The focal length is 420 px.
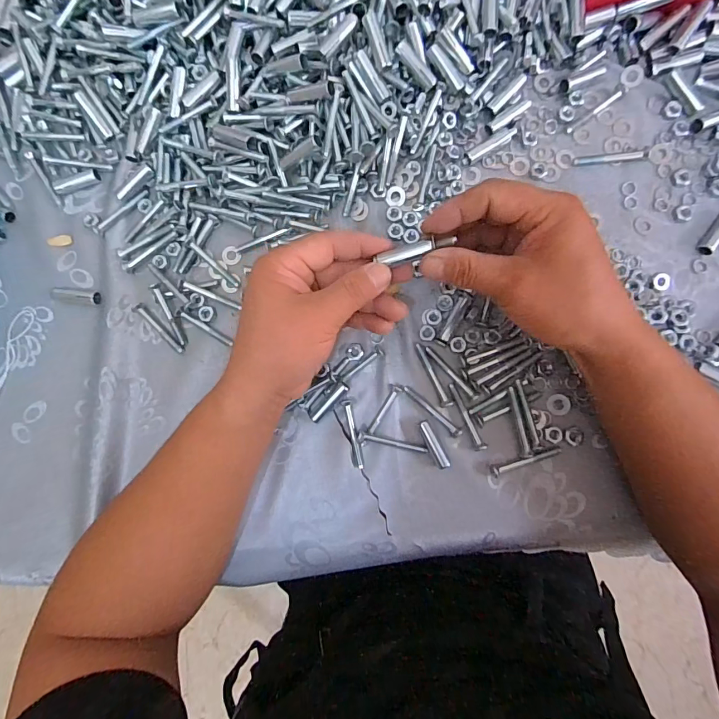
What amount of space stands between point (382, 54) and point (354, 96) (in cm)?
3.5

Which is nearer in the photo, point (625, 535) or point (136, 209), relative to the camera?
point (625, 535)

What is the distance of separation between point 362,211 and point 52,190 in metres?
0.278

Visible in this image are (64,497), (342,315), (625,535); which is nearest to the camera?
(342,315)

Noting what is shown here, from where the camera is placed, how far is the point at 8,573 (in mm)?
353

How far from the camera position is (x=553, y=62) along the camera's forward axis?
0.349 meters

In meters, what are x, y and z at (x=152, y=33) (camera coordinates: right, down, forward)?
(-0.175, -0.275, 0.354)

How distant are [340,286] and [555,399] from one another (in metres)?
0.194

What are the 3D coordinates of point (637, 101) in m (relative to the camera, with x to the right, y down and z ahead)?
(0.230, -0.213, 0.347)

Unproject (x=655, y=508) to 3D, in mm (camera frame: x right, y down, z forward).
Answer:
(208, 105, 294)

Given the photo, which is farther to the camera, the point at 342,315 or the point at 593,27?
the point at 593,27

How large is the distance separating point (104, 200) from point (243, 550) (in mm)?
327

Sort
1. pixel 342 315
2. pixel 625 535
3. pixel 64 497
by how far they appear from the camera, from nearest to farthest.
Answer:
1. pixel 342 315
2. pixel 625 535
3. pixel 64 497

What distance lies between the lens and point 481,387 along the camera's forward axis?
0.329 meters

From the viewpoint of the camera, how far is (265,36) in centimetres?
35.1

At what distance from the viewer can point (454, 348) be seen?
13.30 inches

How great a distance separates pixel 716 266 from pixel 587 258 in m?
0.179

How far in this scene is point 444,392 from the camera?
335 mm

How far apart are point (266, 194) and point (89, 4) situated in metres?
0.234

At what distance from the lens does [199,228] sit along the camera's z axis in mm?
360

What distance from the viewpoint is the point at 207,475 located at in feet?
0.889

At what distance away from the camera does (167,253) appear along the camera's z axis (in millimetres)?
362
